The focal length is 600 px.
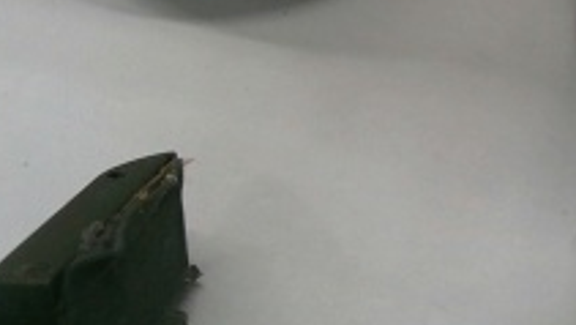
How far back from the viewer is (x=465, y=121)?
118mm

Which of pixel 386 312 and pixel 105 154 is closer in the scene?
pixel 386 312

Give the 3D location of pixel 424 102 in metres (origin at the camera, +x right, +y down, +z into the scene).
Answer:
(0.029, -0.013, 0.122)

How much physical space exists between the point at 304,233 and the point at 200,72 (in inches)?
1.79

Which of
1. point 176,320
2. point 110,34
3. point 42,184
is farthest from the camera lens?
point 110,34

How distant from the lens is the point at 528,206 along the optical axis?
10.7cm

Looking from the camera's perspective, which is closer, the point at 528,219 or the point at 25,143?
the point at 528,219

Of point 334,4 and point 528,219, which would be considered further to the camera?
point 334,4

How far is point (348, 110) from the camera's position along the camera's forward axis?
123 mm

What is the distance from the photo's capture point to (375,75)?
127mm

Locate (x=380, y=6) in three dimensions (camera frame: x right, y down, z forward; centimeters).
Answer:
(2.2, -3.7, 13.8)

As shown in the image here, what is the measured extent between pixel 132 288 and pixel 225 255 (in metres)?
0.04

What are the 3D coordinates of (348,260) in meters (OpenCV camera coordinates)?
(0.011, 0.017, 0.105)

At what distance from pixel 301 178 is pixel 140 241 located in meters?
0.04

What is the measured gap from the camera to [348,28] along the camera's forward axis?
13.5 cm

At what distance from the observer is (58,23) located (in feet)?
0.47

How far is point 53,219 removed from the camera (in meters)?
0.07

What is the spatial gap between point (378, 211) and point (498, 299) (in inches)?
1.04

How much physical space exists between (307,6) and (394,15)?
2.1 centimetres

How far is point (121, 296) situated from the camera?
73mm

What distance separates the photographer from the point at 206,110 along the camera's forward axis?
4.99 inches

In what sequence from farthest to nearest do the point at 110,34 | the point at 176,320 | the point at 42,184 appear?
the point at 110,34 → the point at 42,184 → the point at 176,320
